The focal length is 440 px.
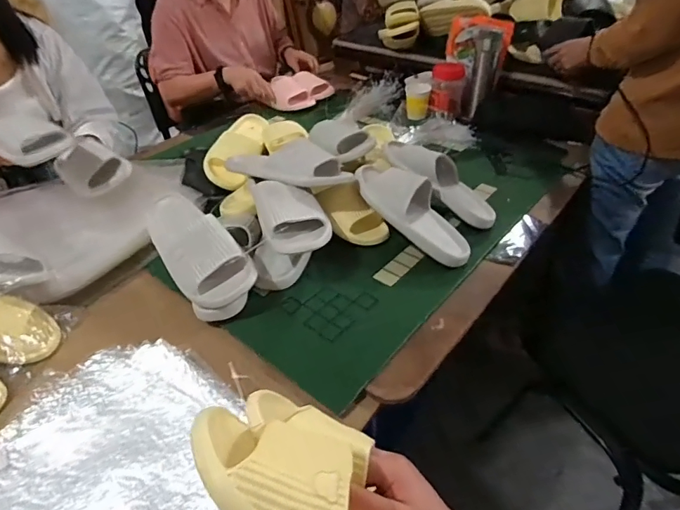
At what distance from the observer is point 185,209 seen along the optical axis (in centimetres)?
79.4

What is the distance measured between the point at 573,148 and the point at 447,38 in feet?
1.828

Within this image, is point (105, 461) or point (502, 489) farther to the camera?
point (502, 489)

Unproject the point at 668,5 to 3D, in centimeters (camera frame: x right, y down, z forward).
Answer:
(58.9, -44.6, 79.6)

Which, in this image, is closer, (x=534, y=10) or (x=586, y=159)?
(x=586, y=159)

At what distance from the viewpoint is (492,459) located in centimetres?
121.8

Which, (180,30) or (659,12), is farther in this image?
(180,30)

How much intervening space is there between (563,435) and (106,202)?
125.8 cm

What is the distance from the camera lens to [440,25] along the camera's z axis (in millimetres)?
1420

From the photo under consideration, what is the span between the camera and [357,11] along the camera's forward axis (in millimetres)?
2053

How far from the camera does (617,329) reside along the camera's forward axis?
50.27 inches

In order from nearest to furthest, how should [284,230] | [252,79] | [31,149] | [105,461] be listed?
[105,461] → [284,230] → [31,149] → [252,79]

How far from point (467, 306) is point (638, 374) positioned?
879 millimetres

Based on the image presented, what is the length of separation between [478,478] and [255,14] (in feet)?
5.575

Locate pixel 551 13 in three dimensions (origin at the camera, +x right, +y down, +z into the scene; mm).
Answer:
(663, -755, 1390)

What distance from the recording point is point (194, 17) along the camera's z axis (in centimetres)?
148.3

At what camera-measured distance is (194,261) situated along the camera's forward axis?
0.712 m

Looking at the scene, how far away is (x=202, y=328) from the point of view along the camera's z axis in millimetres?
708

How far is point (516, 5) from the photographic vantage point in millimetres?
1509

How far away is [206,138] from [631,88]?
3.417 ft

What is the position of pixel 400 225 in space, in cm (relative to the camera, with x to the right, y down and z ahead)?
(10.8, -5.4, 79.8)

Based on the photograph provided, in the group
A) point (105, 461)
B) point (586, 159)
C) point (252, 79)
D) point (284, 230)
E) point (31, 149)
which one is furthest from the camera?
point (252, 79)

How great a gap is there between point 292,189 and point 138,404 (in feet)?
1.336
